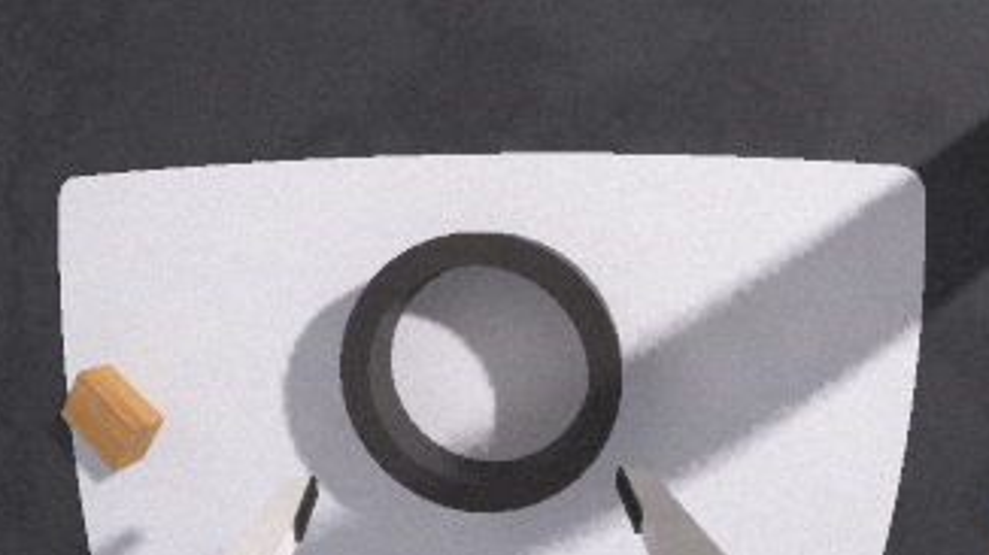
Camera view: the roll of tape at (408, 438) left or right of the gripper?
That's left.

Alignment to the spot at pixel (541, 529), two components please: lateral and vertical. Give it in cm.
Jog 3.1 centimeters right and 6.2 centimeters down.

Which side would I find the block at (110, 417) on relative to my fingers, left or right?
The answer is left.

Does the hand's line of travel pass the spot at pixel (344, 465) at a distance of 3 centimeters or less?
no

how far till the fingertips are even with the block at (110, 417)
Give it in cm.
9.5 centimeters forward.

